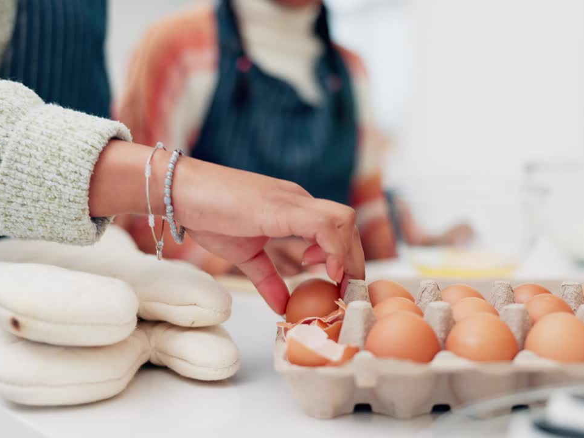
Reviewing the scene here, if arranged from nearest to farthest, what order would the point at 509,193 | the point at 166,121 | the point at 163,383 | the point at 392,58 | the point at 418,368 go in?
the point at 418,368
the point at 163,383
the point at 509,193
the point at 166,121
the point at 392,58

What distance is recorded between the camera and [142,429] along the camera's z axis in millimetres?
476

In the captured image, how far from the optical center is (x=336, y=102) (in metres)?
1.62

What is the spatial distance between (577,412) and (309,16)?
139cm

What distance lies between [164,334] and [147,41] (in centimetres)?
106

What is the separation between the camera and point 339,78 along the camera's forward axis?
1.63 meters

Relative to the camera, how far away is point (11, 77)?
2.67ft

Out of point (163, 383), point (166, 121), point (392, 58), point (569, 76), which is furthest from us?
point (392, 58)

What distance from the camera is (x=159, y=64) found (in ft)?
4.86

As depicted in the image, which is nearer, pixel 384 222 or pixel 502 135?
pixel 384 222

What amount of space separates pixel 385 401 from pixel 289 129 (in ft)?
3.76

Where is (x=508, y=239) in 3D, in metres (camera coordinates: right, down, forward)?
(0.40, 0.04, 1.23)

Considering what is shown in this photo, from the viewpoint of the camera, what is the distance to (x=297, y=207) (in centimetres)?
56

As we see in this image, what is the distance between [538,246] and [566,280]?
56cm

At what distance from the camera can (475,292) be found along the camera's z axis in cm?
62

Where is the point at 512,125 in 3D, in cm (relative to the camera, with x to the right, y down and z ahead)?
(101, -43, 305)

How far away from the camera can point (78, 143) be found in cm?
55

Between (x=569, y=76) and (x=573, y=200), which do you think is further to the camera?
(x=569, y=76)

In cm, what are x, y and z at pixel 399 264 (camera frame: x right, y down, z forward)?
(21, 9, 132)

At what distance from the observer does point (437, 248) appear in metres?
1.23

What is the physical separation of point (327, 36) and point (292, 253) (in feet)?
2.94

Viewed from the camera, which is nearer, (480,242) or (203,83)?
(480,242)

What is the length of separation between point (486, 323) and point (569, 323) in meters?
0.06
